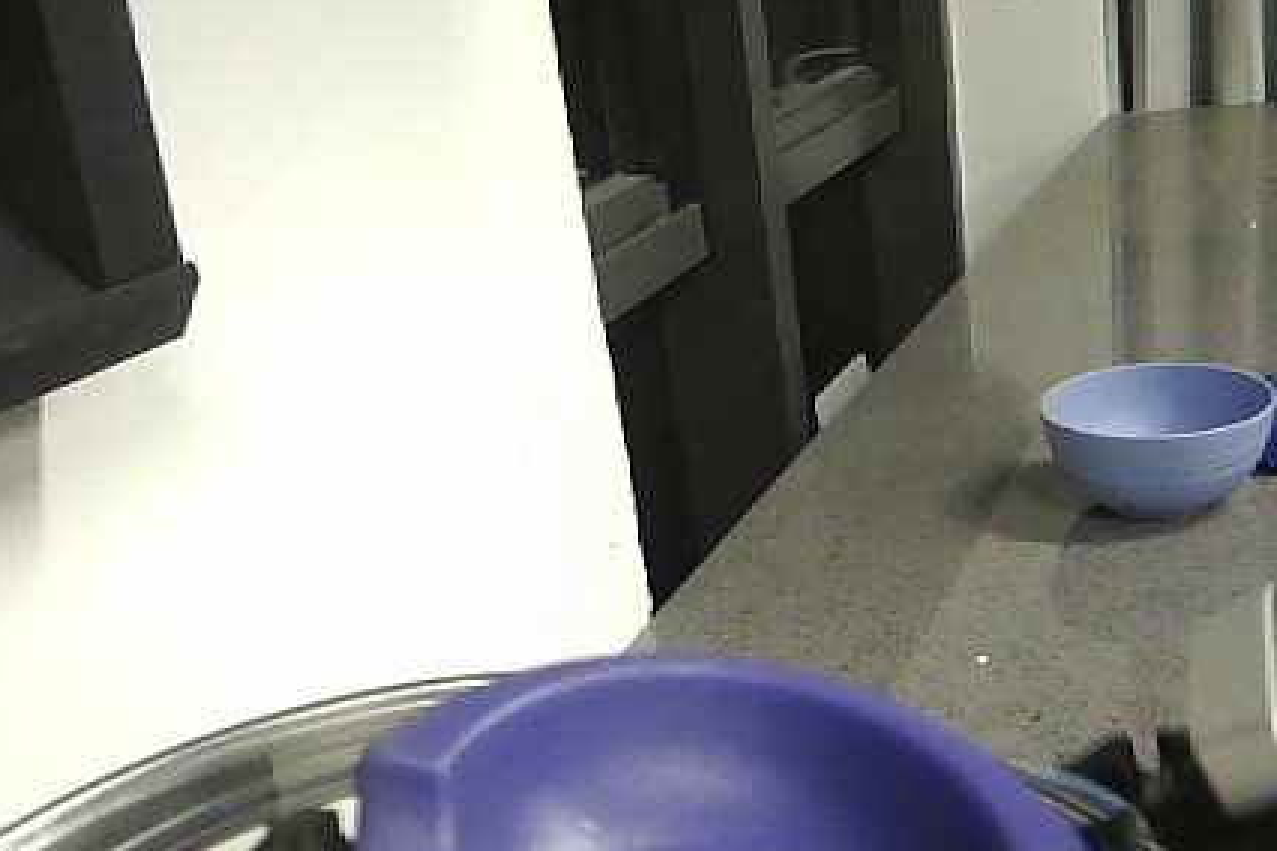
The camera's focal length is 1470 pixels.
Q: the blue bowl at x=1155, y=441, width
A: 13 cm
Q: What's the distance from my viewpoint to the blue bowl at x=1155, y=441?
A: 88 cm
